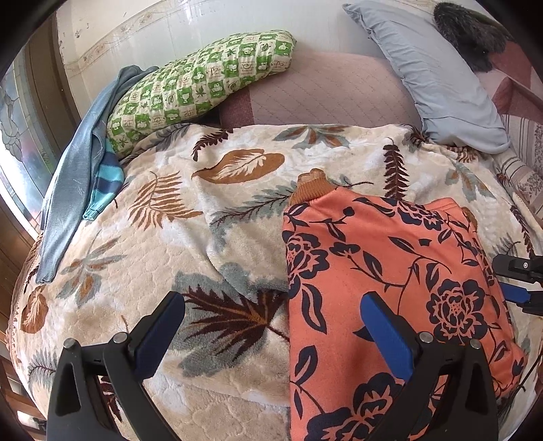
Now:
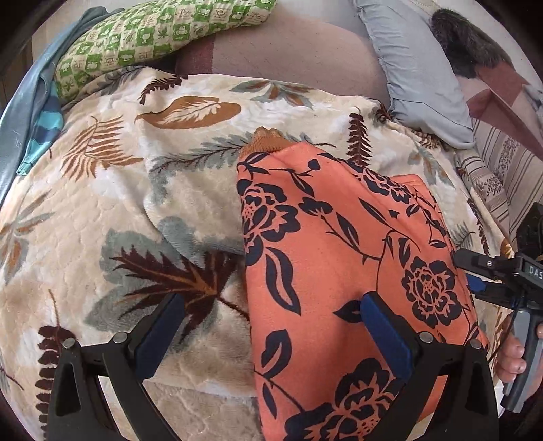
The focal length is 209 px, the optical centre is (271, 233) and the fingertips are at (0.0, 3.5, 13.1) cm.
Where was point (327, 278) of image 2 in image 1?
[350, 305]
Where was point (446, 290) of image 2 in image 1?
[472, 312]
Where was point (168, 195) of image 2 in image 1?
[226, 244]
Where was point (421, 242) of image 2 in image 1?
[453, 264]
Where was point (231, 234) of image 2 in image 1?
[279, 275]
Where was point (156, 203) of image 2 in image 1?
[217, 251]
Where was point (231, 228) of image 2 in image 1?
[280, 270]
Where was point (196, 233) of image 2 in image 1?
[250, 275]
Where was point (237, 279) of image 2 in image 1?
[283, 312]
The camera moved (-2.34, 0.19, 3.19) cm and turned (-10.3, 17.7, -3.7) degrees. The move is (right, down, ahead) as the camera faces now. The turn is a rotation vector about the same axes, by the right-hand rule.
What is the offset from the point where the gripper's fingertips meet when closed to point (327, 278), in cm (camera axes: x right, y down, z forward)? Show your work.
In image 1: (350, 305)
Lens distortion: too large to triangulate
Depth: about 11.1 cm
Right of the camera: about 3.1 cm
Down from the camera: about 2.5 cm
From the fingertips = (right, down, depth) - fingertips = (3.1, 2.5, 11.1) - (0.0, 3.5, 13.1) = (3.1, -1.0, -2.0) cm
Between the fingers? maybe
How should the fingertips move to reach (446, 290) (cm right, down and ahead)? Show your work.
In image 1: (472, 312)
Lens distortion: too large to triangulate
Depth: about 13.8 cm
Right of the camera: about 16.4 cm
Down from the camera: about 5.3 cm
From the fingertips = (right, down, depth) - fingertips = (16.4, 5.3, 13.8) - (0.0, 3.5, 13.1) = (16.4, 1.8, 0.7) cm
Between the fingers? no
